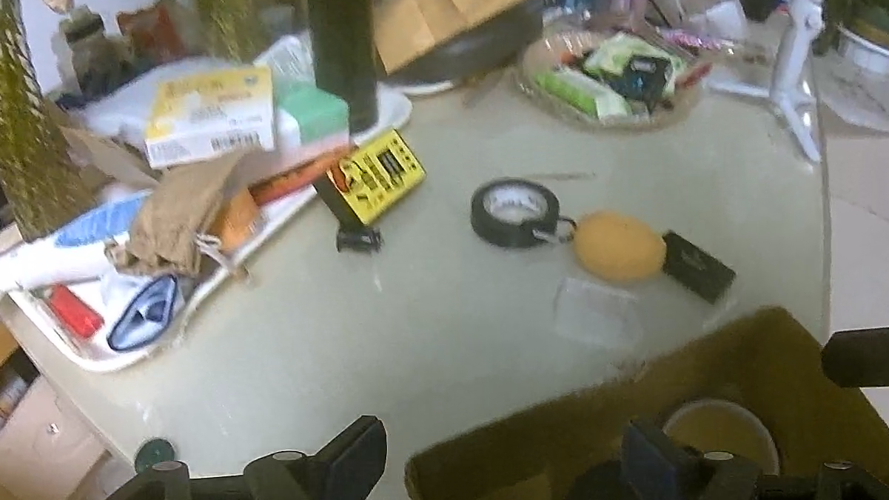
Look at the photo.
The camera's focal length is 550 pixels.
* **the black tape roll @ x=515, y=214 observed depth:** 18.2 inches
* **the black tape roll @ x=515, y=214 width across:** 2.8 inches
